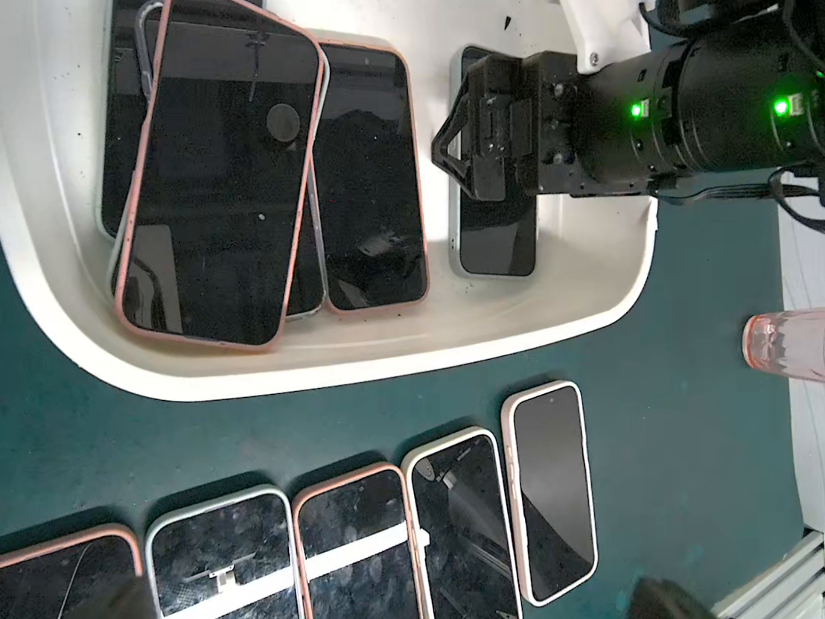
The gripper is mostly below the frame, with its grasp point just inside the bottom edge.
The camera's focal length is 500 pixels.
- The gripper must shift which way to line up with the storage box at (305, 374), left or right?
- I'm going with left.
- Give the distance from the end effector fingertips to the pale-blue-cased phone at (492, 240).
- approx 28.5cm
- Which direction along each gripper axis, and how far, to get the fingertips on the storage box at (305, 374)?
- The gripper should go 3.8cm left, 2.3cm down and 11.7cm forward.
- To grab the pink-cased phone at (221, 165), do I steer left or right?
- I'm going with left.
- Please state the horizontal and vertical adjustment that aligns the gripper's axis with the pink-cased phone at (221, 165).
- Shift 7.6cm left and 4.8cm up.
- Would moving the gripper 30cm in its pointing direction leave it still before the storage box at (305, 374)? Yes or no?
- No
